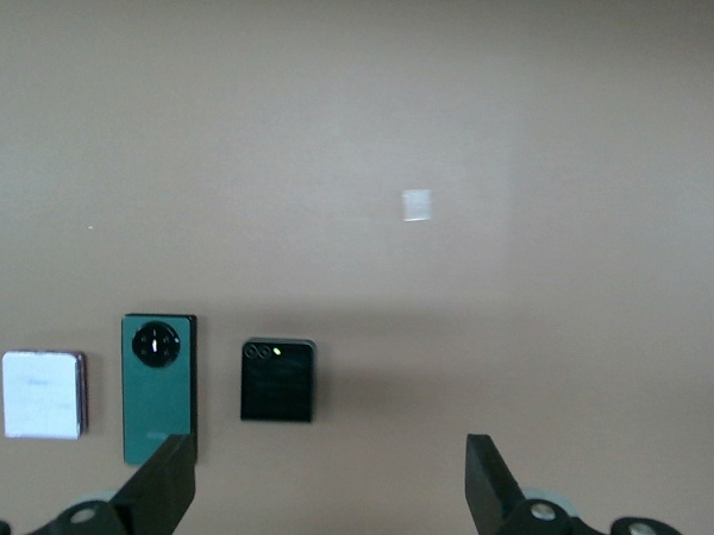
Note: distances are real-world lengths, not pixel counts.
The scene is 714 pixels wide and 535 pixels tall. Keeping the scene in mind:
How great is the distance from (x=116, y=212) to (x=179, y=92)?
134 millimetres

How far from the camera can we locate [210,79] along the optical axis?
1.466ft

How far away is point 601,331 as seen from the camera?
46.3cm

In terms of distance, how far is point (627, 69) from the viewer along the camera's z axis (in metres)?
0.445

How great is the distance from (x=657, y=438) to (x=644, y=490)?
58 millimetres

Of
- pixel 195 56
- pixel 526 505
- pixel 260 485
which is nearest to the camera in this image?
pixel 526 505

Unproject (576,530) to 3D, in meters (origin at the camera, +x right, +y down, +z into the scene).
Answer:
(0.049, 0.058, 0.100)

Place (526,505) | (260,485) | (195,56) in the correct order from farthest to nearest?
(260,485), (195,56), (526,505)

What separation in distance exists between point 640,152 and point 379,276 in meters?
0.286

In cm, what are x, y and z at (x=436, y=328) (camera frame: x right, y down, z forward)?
(8.0, 6.2, 46.4)

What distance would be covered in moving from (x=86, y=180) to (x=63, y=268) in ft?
0.301

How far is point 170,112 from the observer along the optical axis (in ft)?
1.475

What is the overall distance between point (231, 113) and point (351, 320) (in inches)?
9.24

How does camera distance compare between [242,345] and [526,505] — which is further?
[242,345]

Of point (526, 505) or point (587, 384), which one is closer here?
point (526, 505)

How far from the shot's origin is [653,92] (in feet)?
1.464

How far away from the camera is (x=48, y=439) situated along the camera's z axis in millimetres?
475

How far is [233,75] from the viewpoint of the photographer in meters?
0.446

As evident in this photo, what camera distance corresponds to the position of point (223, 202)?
456 millimetres

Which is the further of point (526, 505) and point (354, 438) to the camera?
point (354, 438)

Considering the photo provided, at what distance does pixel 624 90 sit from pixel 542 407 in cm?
32.5

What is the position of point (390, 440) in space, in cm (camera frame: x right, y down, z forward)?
(3.5, 17.8, 47.2)

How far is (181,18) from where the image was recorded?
1.453 feet
